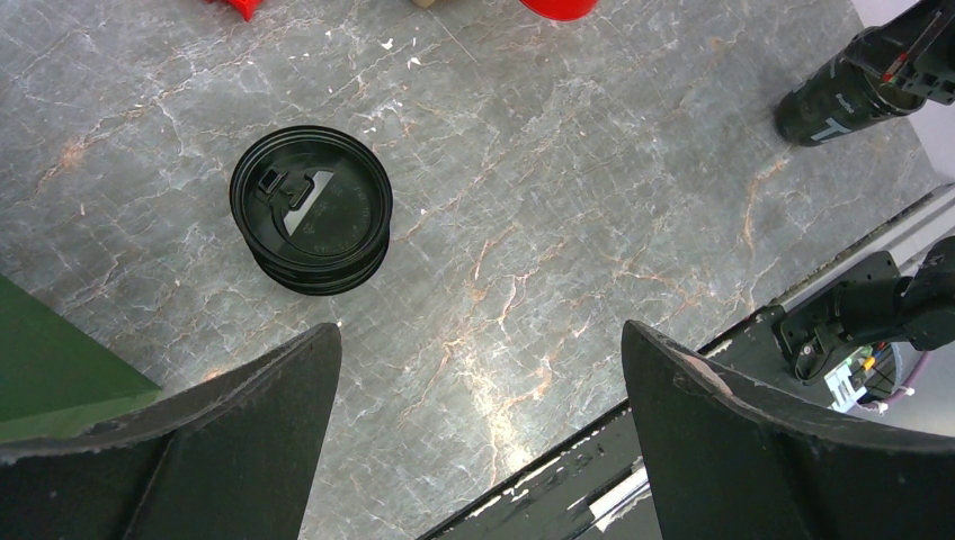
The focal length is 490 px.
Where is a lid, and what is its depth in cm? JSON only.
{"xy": [310, 188], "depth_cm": 30.0}
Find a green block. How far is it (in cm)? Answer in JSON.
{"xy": [71, 387], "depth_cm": 20.7}
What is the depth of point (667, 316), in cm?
44.1
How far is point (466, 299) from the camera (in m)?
0.382
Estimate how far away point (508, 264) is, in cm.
39.8
